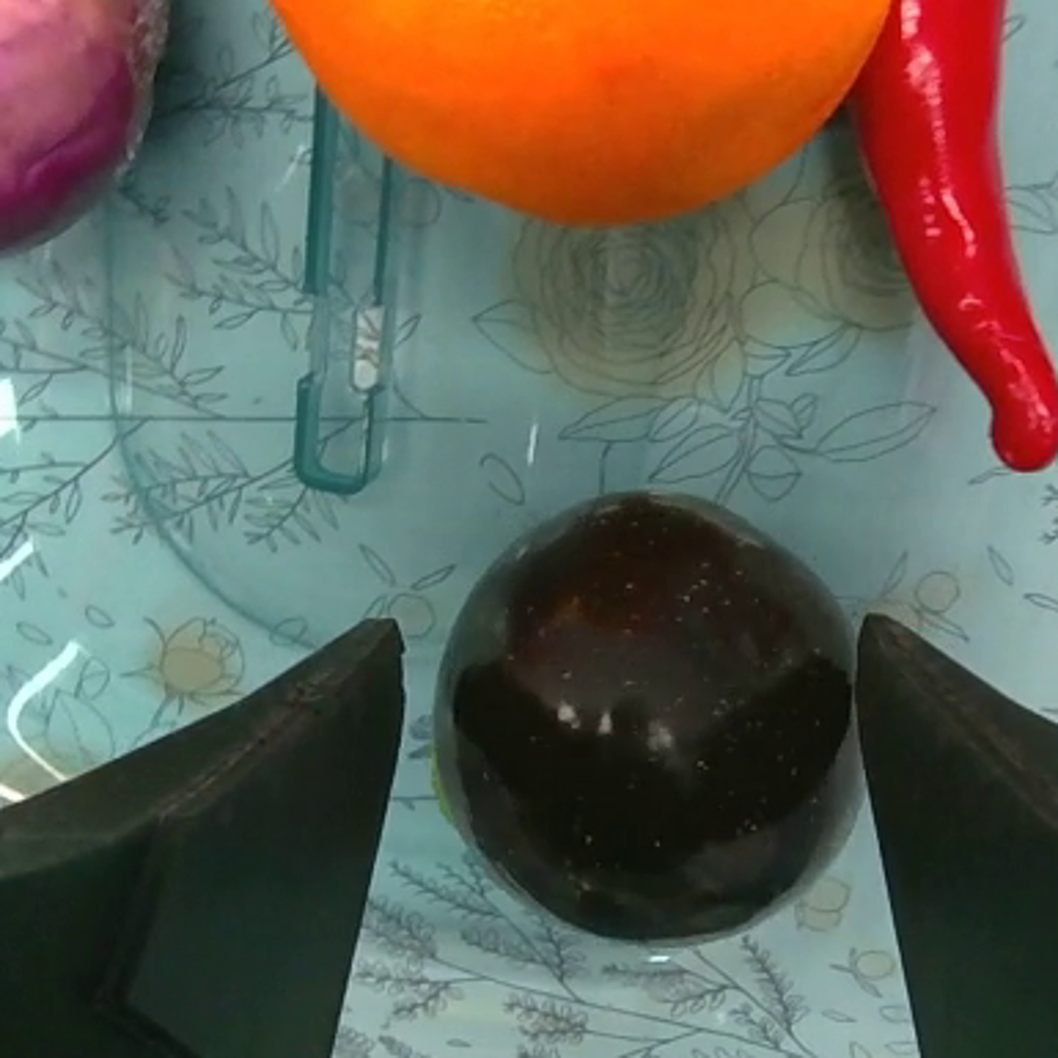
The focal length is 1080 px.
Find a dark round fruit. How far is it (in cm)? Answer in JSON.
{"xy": [647, 740], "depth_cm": 12.8}
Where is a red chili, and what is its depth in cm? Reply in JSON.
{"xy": [927, 83], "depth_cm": 14.0}
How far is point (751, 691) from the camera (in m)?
0.132
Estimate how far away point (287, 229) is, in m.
0.183
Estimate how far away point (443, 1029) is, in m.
0.239
